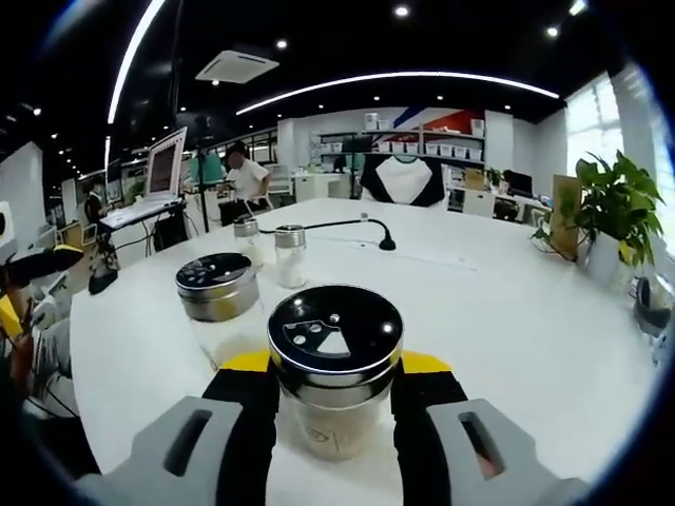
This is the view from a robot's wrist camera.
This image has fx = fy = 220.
**Question:** is the spot at <442, 322> closer than 40 centimeters to the camera
True or false?
**Answer:** true

**Question:** Say the depth of the white table at pixel <506, 306>. Roughly is fine.
**Answer:** approximately 25 centimeters

**Question:** Determine the distance from the white table at pixel <506, 306> to the spot at <266, 225>. Roughly is fine.
**Answer:** approximately 66 centimeters

